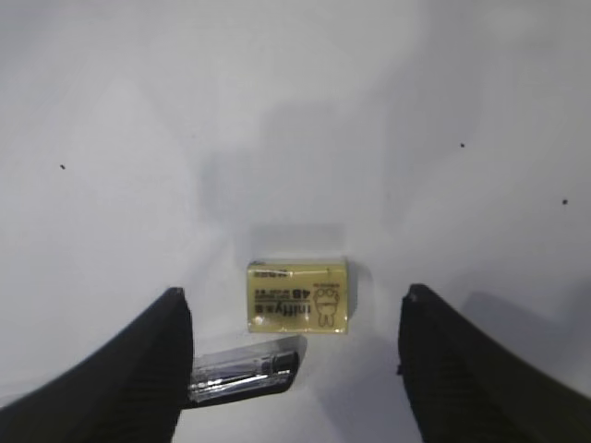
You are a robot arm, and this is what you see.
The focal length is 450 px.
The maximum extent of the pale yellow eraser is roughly 3.1 centimetres.
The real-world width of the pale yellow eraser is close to 2.2 centimetres.
